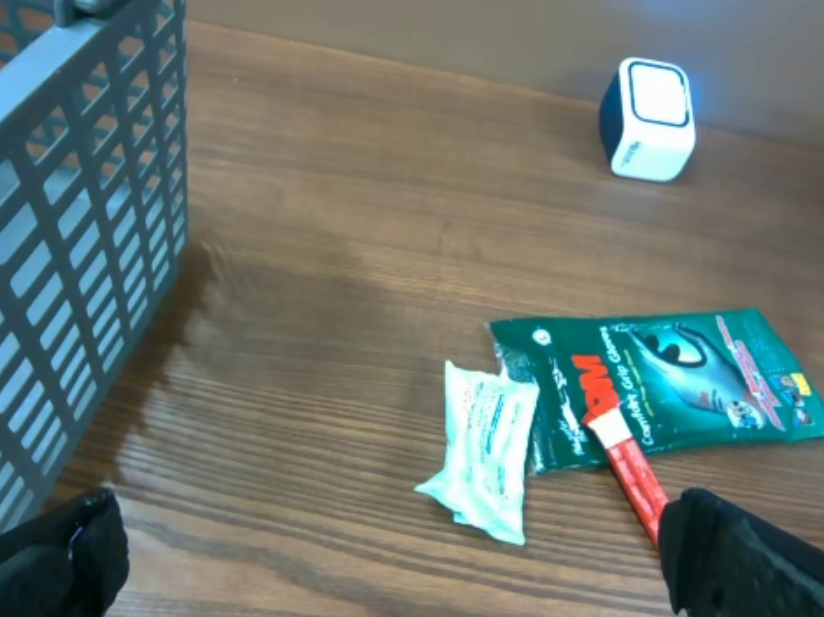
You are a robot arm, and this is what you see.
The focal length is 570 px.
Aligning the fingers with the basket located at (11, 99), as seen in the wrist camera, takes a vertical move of 0.055 meters up.
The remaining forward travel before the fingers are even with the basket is 0.129 meters.
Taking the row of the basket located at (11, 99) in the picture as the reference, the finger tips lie below it.
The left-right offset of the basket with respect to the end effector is 0.129 meters left.
